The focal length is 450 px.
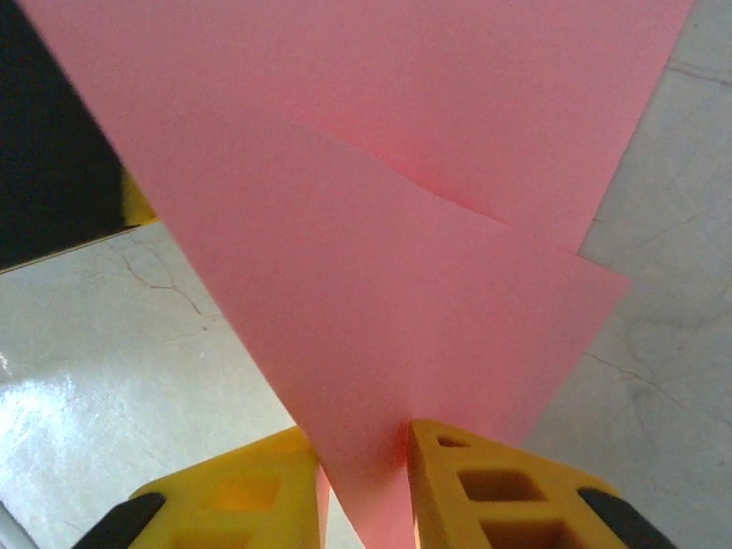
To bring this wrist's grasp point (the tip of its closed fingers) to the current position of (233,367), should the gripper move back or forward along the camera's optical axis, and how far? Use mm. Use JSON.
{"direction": "forward", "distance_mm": 34}

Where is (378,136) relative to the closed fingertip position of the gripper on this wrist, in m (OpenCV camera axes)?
(0.002, -0.064, 0.000)

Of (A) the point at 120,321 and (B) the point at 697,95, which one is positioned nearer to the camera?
(B) the point at 697,95

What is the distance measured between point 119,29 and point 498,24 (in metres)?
0.066

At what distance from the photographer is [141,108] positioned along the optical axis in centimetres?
7.2

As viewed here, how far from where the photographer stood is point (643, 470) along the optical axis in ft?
0.285

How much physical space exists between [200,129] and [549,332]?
0.076m

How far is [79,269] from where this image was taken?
14.8 centimetres

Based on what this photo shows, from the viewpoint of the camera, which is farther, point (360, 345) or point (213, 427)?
point (213, 427)

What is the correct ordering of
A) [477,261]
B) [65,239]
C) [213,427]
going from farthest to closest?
1. [213,427]
2. [477,261]
3. [65,239]

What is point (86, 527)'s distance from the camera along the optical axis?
0.575 feet

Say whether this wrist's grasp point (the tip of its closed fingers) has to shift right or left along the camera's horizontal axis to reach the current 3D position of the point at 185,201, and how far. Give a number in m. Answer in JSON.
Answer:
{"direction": "left", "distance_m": 0.032}

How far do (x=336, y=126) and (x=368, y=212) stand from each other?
2.0 centimetres

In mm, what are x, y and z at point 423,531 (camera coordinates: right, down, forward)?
(11, 43, 75)

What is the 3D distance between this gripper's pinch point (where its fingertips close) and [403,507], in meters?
0.018

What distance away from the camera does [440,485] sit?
6.5 cm

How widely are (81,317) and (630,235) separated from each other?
0.162 meters

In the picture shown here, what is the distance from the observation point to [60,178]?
66mm

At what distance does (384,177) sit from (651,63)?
0.050 m

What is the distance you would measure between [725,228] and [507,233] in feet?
0.115

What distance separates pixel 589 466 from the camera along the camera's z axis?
0.091 meters

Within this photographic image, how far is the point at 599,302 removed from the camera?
0.277 feet

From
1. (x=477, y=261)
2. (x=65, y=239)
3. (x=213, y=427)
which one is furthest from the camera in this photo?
(x=213, y=427)

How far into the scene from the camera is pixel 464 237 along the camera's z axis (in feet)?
0.295

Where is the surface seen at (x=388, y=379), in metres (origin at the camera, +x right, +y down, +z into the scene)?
(0.006, 0.021, 0.092)

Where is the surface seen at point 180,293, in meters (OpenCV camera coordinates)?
(-0.052, 0.005, 0.130)

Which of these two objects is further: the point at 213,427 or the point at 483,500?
the point at 213,427
